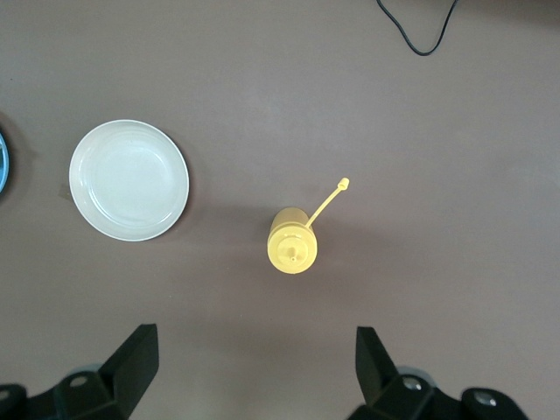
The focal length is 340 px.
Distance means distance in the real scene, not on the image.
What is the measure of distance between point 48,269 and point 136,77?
1.223 feet

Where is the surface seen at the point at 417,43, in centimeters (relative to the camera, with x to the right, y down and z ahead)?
(21.6, -26.8, 53.5)

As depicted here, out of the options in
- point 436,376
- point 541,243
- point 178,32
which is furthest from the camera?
point 436,376

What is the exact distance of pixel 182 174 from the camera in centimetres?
55.8

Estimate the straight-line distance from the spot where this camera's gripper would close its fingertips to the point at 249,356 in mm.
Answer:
503

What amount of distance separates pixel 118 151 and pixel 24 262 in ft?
0.884

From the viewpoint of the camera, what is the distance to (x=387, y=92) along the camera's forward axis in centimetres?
54.7

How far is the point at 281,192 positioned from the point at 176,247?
20.7 centimetres

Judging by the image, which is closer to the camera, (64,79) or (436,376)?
(64,79)

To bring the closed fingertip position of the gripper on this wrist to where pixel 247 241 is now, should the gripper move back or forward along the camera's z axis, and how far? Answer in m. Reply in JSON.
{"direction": "forward", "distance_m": 0.423}

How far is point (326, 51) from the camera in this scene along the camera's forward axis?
539mm

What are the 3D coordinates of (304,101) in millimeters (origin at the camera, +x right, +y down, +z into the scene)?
(37, -178, 551)

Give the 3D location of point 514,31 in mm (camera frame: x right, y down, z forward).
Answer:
(366, -284, 530)

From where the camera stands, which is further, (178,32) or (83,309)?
(83,309)

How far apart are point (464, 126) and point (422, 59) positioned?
0.128 meters

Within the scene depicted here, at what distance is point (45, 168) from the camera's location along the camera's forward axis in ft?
1.886

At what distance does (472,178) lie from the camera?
1.853 feet

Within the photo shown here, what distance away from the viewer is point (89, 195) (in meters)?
0.570

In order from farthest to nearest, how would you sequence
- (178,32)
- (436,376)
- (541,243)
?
1. (436,376)
2. (541,243)
3. (178,32)

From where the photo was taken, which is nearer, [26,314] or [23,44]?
[23,44]

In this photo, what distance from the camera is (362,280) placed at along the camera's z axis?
59.5cm

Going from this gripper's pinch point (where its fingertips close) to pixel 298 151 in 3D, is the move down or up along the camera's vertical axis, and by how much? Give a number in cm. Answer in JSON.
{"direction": "up", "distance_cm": 15.9}

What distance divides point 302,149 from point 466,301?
1.302 ft

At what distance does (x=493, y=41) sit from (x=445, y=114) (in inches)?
5.16

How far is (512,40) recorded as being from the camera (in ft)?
1.745

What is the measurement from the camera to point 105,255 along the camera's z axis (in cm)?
59.6

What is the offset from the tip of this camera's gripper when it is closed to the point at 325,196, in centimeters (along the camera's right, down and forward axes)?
(8.5, -8.5, 41.0)
